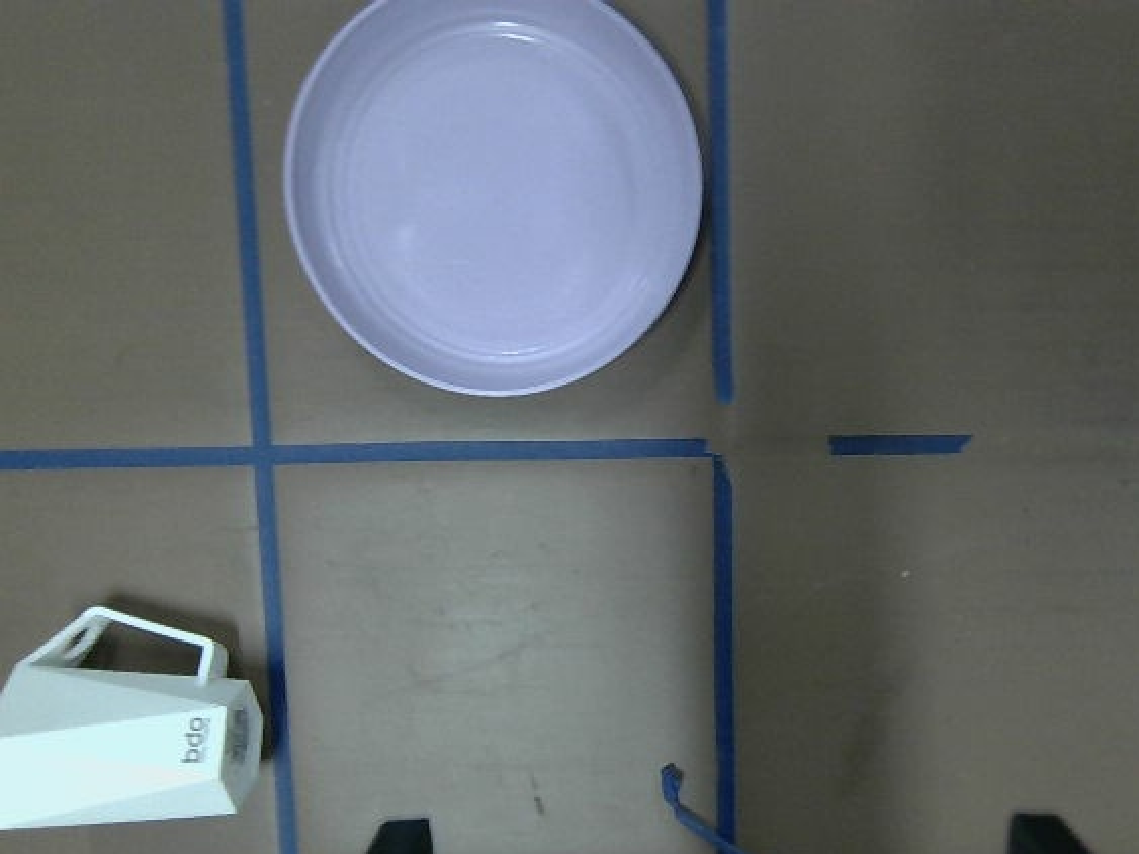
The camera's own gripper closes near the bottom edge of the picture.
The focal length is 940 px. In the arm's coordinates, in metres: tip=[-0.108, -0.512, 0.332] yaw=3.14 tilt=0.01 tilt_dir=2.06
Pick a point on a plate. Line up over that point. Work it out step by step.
Plate: at (492, 160)
Going straight down, the gripper lands at: (673, 524)
Offset right in the image ≈ -0.088 m
Offset up in the image ≈ 0.186 m
Image right, in the arm's axes = (cos(yaw), sin(yaw)) = (cos(3.14), sin(3.14)) = (-1.000, 0.002)
Image up, in the arm's axes = (-sin(yaw), cos(yaw)) = (-0.002, -1.000)
Move = offset right × image right + offset up × image up = -0.088 × (-1.000, 0.002) + 0.186 × (-0.002, -1.000) = (0.088, -0.186) m
Goal = tip + move = (-0.108, -0.512) + (0.088, -0.186) = (-0.020, -0.698) m
Distance to move = √(0.088² + (-0.186)²) = 0.206 m
Lined up before the move (within 0.02 m)? 0.206 ≥ 0.02, so no
